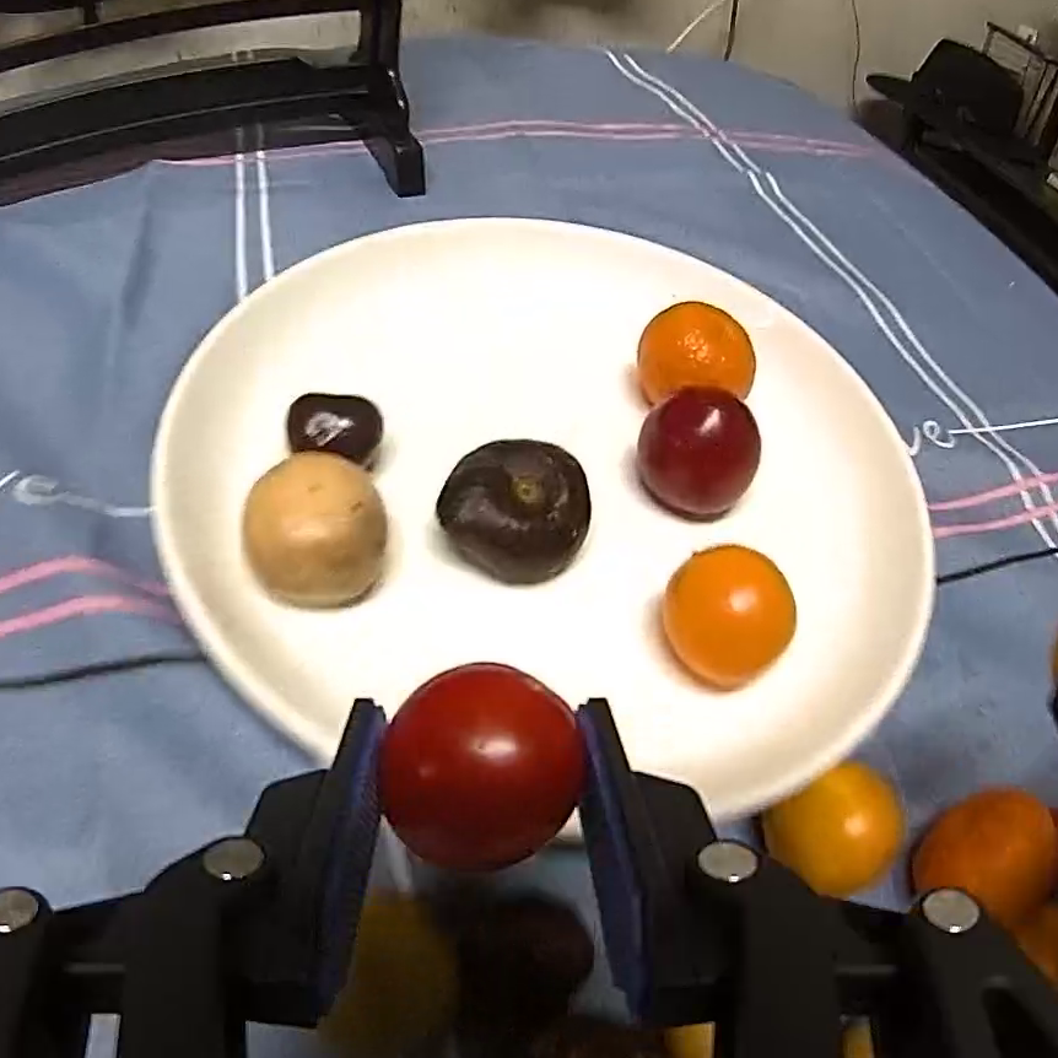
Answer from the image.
true width of the small dark fruit located at (697, 442) ... 4 centimeters
the dark wrinkled fruit located at (513, 508) measured width ... 4 centimeters
line length the white plate located at (479, 332) to the dark wrinkled fruit located at (513, 508) ... 11 centimeters
